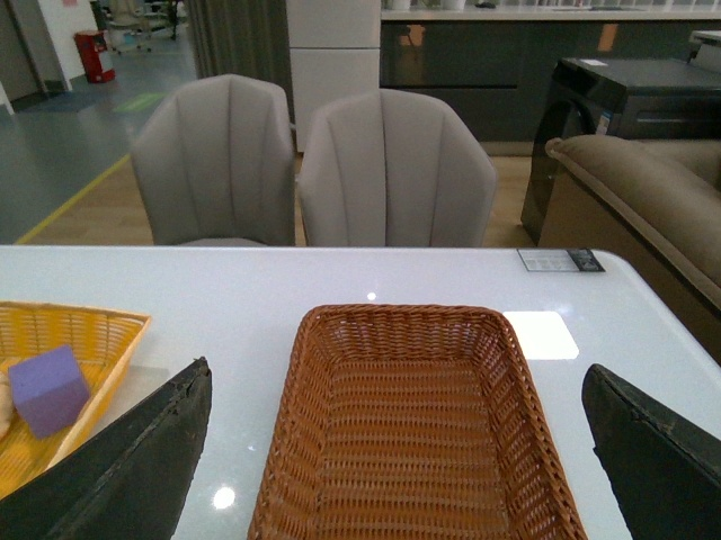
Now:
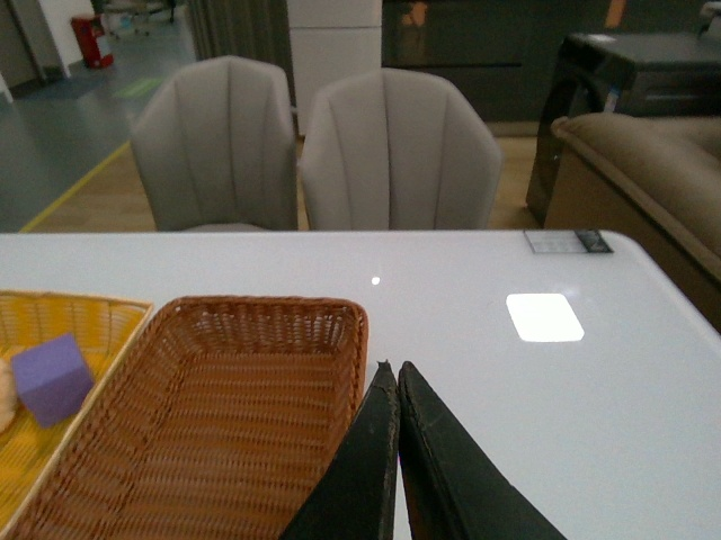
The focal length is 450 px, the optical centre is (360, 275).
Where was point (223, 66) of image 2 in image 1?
[224, 84]
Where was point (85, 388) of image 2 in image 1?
[81, 400]
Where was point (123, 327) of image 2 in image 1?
[120, 340]
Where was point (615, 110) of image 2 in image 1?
[607, 133]
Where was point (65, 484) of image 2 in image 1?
hidden
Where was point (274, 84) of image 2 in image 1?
[274, 103]
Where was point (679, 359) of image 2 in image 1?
[670, 377]
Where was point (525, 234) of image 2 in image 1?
[518, 252]
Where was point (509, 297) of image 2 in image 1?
hidden
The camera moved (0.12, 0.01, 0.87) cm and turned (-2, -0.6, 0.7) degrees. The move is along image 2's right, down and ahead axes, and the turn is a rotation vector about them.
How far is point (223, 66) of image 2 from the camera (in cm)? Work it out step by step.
Match in image 1: (224, 84)
Lens distortion: small
With the camera's turn undone = (224, 84) rotated by (2, 0.6, -0.7) degrees = (225, 67)
Disparity in x = 225 - 223 = 2 px, too small to triangulate
Depth ≈ 114.6 cm
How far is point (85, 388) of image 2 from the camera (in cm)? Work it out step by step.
Match in image 1: (81, 400)
Lens distortion: small
With the camera's turn undone = (81, 400) rotated by (2, 0.6, -0.7) degrees = (91, 386)
Disparity in x = 91 - 85 = 6 px, too small to triangulate
Depth ≈ 46.8 cm
